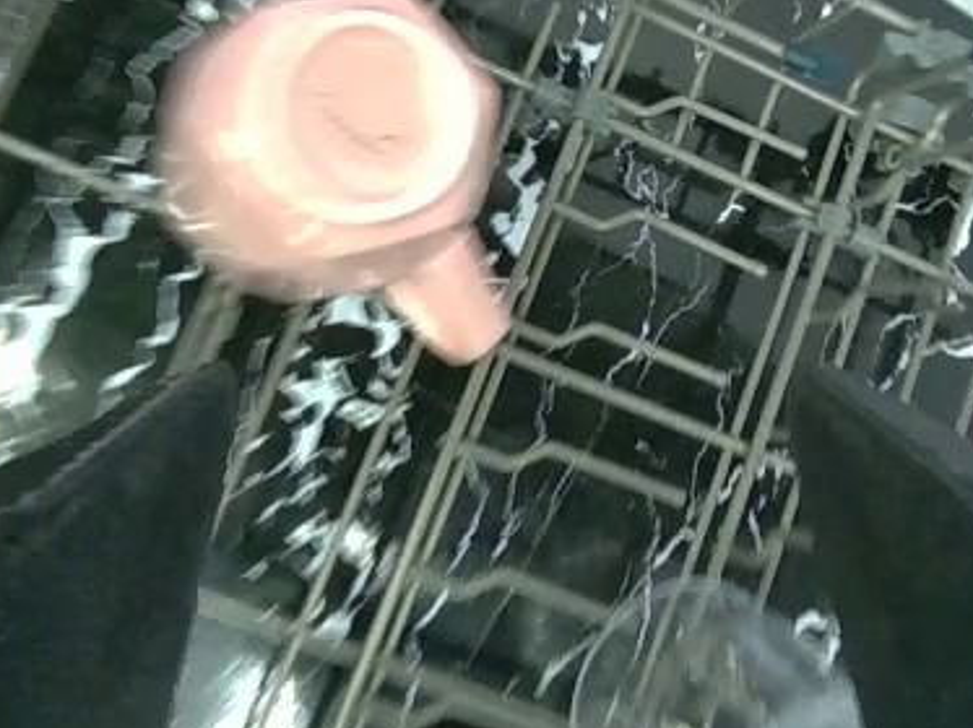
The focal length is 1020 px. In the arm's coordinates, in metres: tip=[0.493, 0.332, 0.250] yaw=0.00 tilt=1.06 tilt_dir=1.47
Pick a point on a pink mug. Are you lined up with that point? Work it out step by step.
Pink mug: at (329, 126)
Going straight down, the gripper lands at: (403, 418)
Gap right in the picture: about -0.028 m
Gap up in the picture: about 0.060 m
Picture right, in the arm's axes = (cos(yaw), sin(yaw)) = (cos(0.00), sin(0.00)) = (1.000, 0.000)
Picture up, in the arm's axes = (-sin(yaw), cos(yaw)) = (0.000, 1.000)
Move = gap right * picture right + gap up * picture up = -0.028 * (1.000, 0.000) + 0.060 * (0.000, 1.000) = (-0.028, 0.060) m
Goal = tip + move = (0.493, 0.332) + (-0.028, 0.060) = (0.465, 0.392) m
Length of the move = sqrt((-0.028)^2 + 0.060^2) = 0.066 m
Lined up (within 0.02 m)? 0.066 >= 0.02, so no
